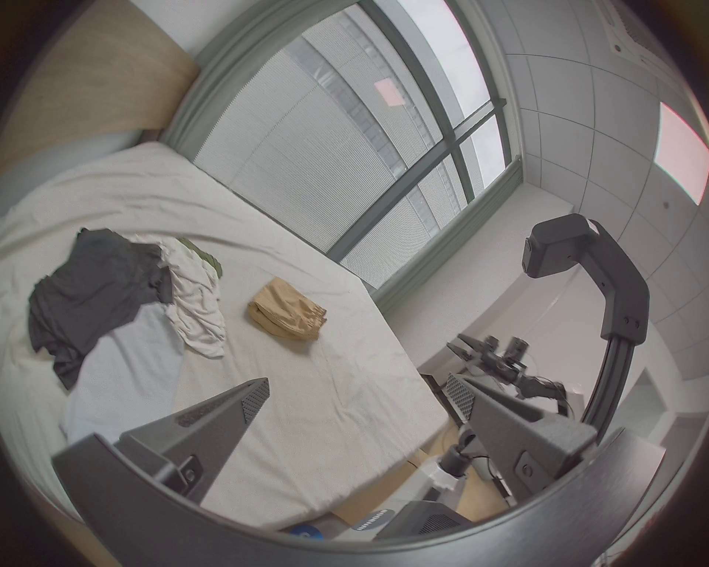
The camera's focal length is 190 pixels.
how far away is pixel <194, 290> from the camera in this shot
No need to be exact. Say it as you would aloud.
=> thirty-six centimetres
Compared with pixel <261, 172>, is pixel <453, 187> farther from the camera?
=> yes
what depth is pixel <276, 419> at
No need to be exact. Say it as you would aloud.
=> thirty-four centimetres
